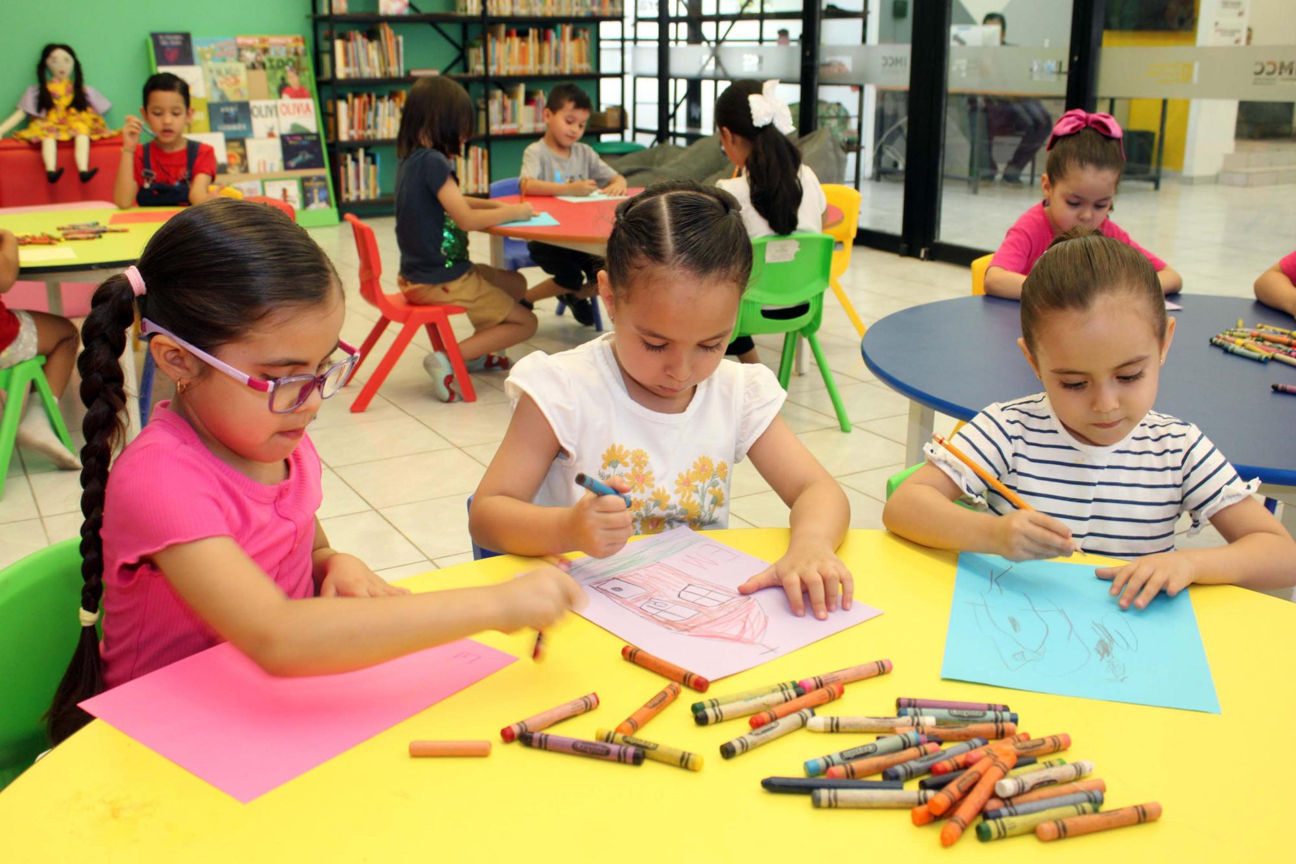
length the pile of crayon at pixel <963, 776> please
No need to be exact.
close to 24cm

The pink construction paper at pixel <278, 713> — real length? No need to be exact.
Looks like 28cm.

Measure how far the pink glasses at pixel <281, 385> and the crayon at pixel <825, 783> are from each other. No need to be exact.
Roughly 49cm.

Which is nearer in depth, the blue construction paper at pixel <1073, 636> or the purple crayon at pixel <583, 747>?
Closer: the purple crayon

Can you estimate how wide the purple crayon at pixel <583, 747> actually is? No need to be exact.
I'd say 1cm.

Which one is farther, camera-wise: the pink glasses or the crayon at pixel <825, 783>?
Looks like the pink glasses.

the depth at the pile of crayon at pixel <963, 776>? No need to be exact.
Approximately 102cm.

